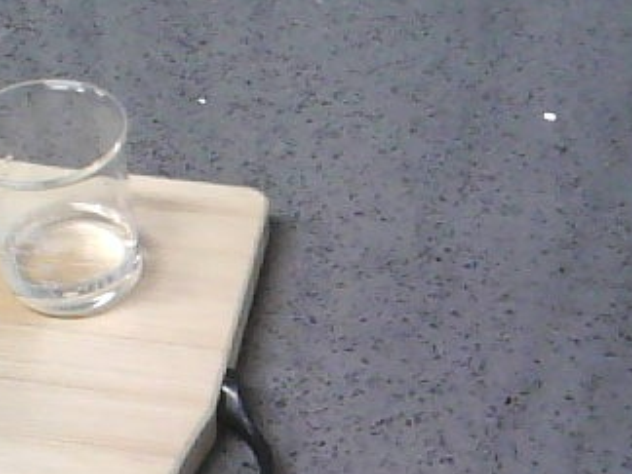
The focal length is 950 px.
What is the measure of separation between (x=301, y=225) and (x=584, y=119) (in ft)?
0.460

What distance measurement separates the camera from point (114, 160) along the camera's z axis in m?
0.269

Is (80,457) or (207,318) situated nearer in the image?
(80,457)

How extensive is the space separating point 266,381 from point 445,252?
0.088 metres

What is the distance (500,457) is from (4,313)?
161mm

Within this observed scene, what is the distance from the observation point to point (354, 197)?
0.374m

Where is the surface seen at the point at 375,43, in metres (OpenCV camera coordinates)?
(0.028, -0.092, 0.455)

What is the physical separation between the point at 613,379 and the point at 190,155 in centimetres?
18.6

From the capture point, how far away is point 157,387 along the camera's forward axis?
28.5 centimetres

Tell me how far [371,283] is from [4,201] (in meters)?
0.133

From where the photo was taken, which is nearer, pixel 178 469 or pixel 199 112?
pixel 178 469

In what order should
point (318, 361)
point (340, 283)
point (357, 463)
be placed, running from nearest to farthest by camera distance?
point (357, 463)
point (318, 361)
point (340, 283)

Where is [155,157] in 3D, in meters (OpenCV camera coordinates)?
(-0.066, -0.033, 0.390)

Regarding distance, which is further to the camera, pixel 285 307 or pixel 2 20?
pixel 2 20

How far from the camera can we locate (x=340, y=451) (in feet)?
0.954

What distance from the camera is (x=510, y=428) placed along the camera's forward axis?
0.979 ft

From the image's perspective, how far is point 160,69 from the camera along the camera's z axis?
0.435 meters

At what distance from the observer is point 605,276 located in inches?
13.66

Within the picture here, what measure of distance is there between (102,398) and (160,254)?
61 mm

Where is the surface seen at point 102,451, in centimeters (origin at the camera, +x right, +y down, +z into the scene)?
(-6.0, 6.0, 26.8)

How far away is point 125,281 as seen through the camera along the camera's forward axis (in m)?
0.306

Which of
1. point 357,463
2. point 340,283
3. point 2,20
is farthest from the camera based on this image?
point 2,20

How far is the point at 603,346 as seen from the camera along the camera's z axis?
323 millimetres
